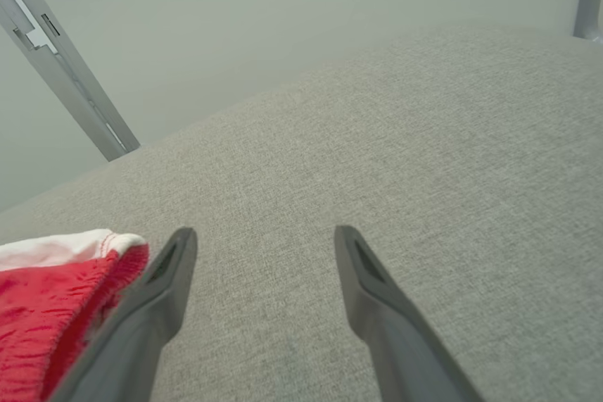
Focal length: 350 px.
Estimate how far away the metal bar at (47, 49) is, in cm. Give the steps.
Real size ≈ 7.7 cm
Opposite edges: (30, 63), (67, 35)
Apparent size = √((67 − 30)² + (63 − 35)²) = 46 px
Depth = focal length × real size ÷ apparent size = 350 × 7.7 ÷ 46 = 58.6 cm
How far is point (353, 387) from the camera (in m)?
0.12
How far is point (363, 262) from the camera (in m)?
0.09
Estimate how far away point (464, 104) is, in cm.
21.9
